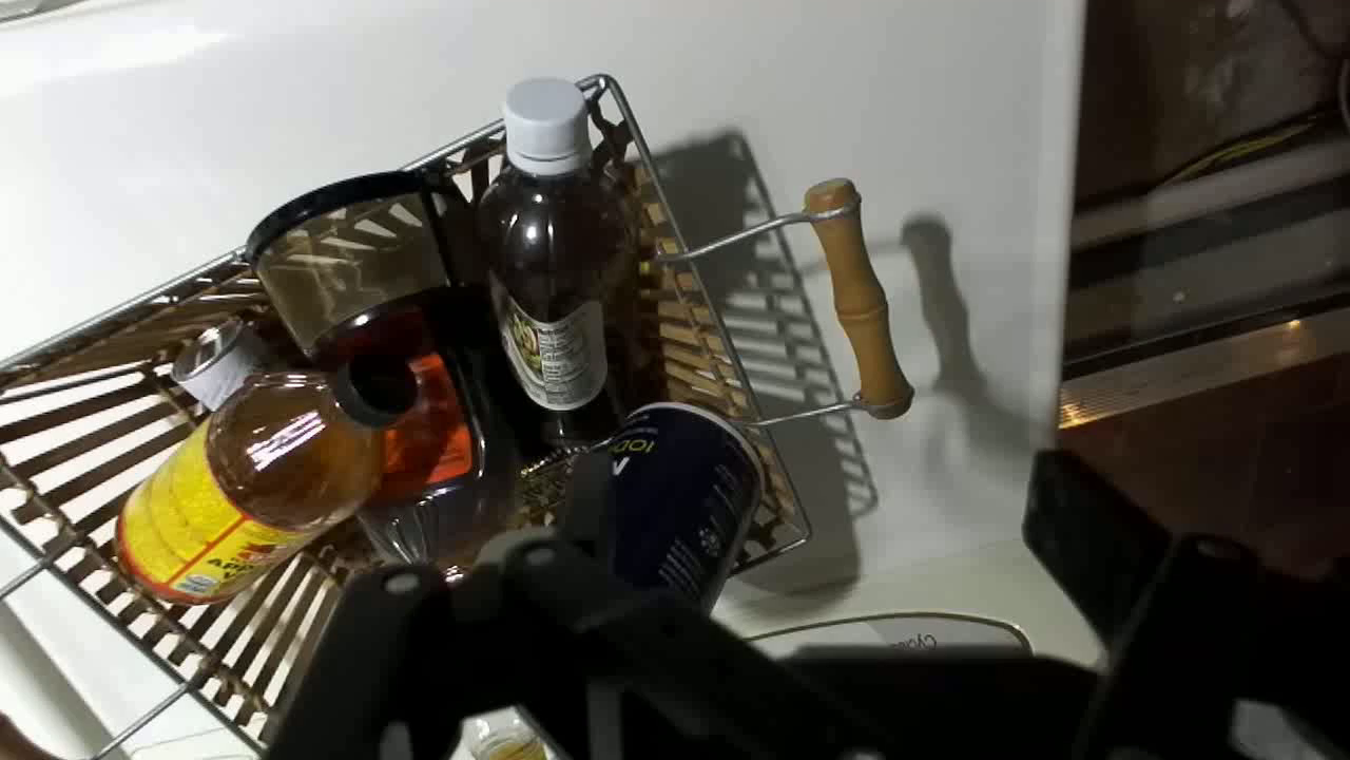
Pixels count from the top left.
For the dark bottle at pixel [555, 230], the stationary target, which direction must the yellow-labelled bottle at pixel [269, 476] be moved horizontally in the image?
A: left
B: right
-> B
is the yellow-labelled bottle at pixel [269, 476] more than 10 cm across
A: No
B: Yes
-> A
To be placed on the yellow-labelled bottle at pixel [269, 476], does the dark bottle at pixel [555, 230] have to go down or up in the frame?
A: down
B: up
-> A
